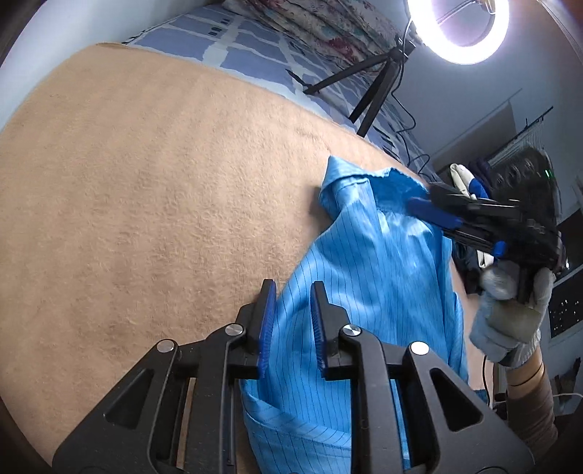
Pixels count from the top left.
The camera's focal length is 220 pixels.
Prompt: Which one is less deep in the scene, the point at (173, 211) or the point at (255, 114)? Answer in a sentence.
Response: Between the point at (255, 114) and the point at (173, 211), the nearer to the camera turns out to be the point at (173, 211).

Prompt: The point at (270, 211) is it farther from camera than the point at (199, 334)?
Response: yes

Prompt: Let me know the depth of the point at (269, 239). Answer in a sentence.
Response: The camera sees the point at (269, 239) at a depth of 141 millimeters.

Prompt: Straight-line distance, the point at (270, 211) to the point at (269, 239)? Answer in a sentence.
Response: The real-world distance between the point at (270, 211) and the point at (269, 239) is approximately 21 millimeters.

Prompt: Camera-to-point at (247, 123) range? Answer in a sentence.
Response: From the lens, the point at (247, 123) is about 179 millimeters away.

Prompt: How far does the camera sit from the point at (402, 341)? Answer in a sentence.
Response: Seen from the camera, the point at (402, 341) lies at a depth of 164 millimeters.

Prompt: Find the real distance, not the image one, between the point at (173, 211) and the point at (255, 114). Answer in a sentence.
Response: Going straight from the point at (173, 211) to the point at (255, 114) covers 132 millimeters.

